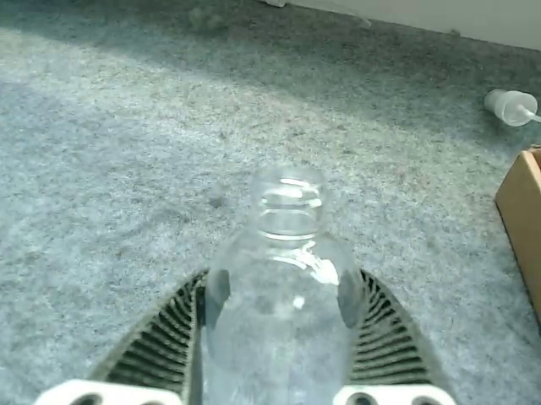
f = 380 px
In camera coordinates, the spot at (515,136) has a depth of 290 mm.
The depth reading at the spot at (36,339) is 187 mm.
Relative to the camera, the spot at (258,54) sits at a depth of 359 mm.
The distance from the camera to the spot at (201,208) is 241 mm.
